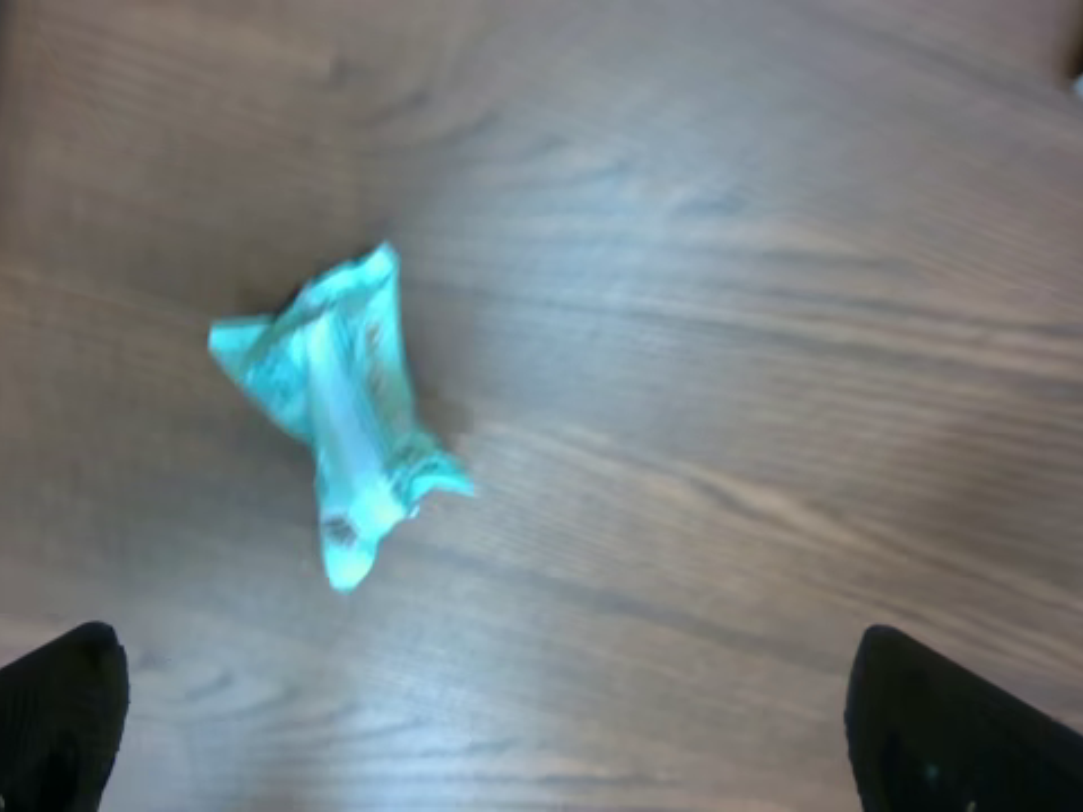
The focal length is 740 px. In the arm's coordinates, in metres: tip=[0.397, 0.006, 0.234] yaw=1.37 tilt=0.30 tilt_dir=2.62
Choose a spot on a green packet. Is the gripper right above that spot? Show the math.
Green packet: pixel (310, 359)
Where the gripper would land: (425, 389)
Error right in the image ≈ -0.046 m
Error up in the image ≈ 0.018 m
Image right, in the arm's axes = (cos(yaw), sin(yaw)) = (cos(1.37), sin(1.37)) = (0.199, 0.980)
Image up, in the arm's axes = (-sin(yaw), cos(yaw)) = (-0.980, 0.199)
Move = error right × image right + error up × image up = -0.046 × (0.199, 0.980) + 0.018 × (-0.980, 0.199) = (-0.027, -0.041) m
Goal = tip + move = (0.397, 0.006) + (-0.027, -0.041) = (0.370, -0.035) m
Length of the move = √((-0.027)² + (-0.041)²) = 0.049 m
Lined up (within 0.02 m)? 0.049 ≥ 0.02, so no
